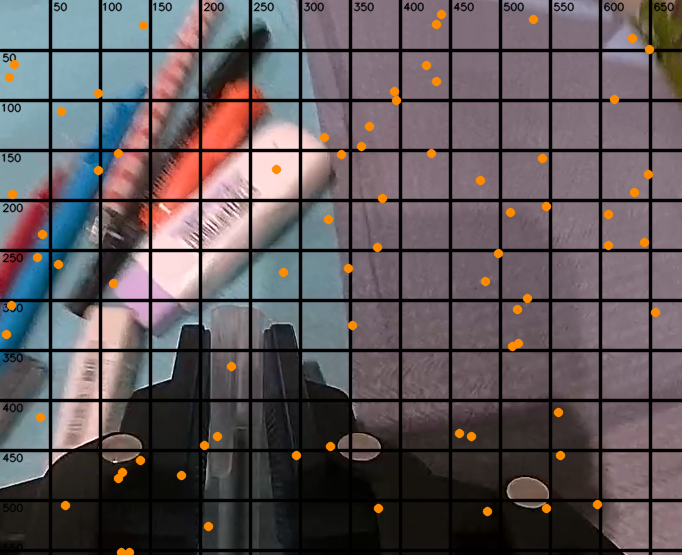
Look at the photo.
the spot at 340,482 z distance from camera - 3.2 inches
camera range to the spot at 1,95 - 8.4 inches
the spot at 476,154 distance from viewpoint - 7.2 inches
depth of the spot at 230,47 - 8.1 inches
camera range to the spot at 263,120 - 7.7 inches
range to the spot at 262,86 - 8.0 inches
